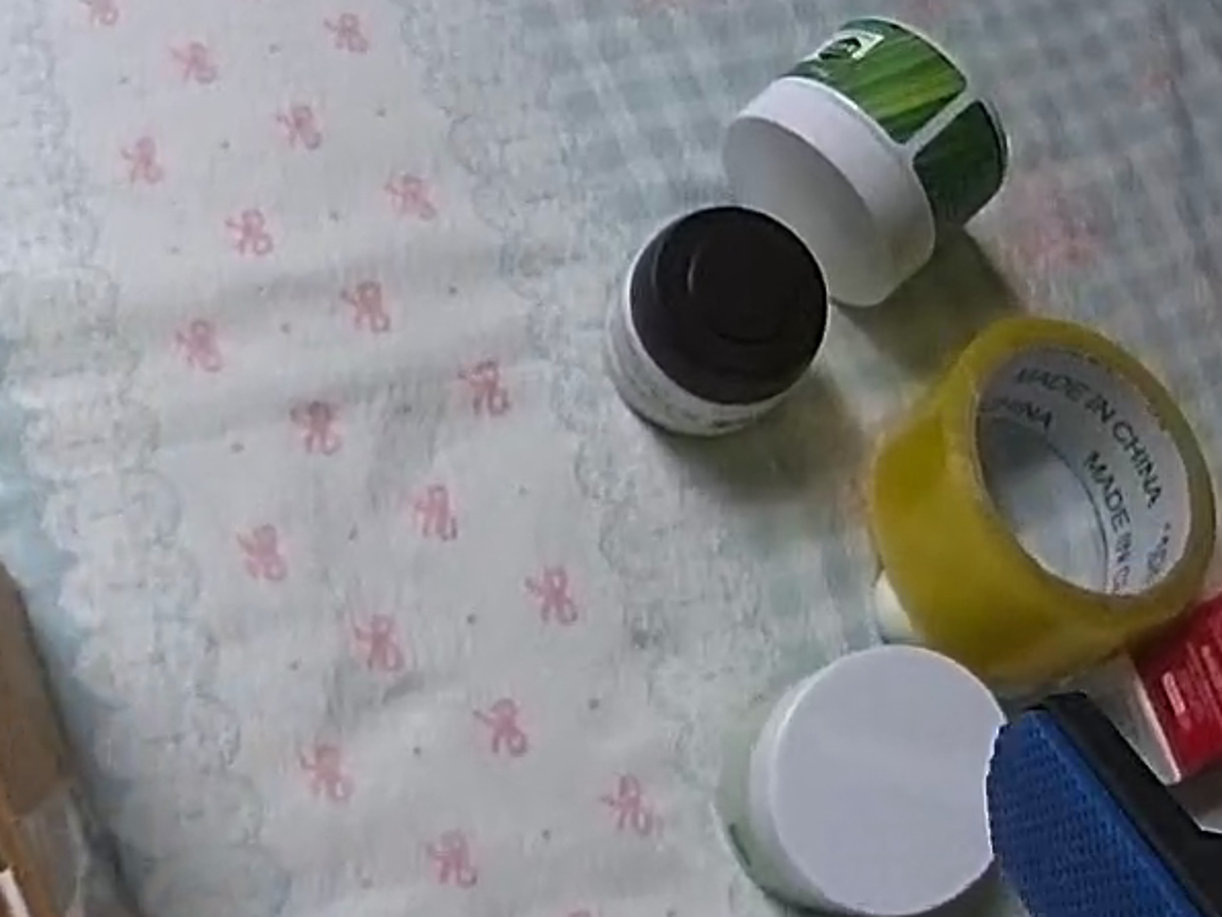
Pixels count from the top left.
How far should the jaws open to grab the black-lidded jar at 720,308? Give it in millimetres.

53

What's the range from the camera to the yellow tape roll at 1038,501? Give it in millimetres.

348

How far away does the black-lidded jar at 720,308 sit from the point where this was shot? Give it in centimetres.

32.2

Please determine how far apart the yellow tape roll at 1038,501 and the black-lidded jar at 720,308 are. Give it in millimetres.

122

